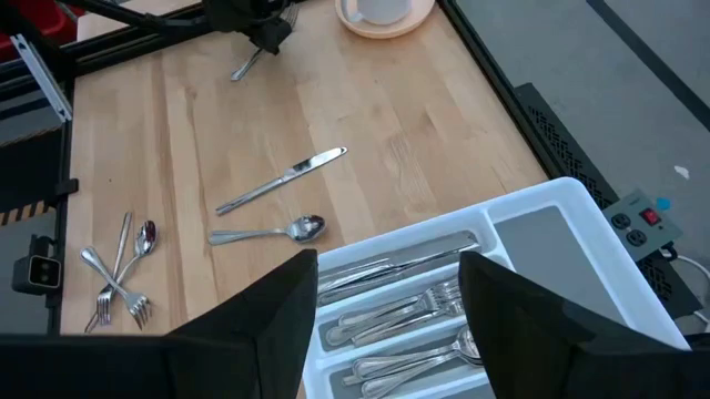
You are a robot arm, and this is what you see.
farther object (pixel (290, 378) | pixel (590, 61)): Pixel (590, 61).
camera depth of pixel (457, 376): 0.391 m.
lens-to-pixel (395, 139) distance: 0.558 m.
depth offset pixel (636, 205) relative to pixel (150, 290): 0.196 m.
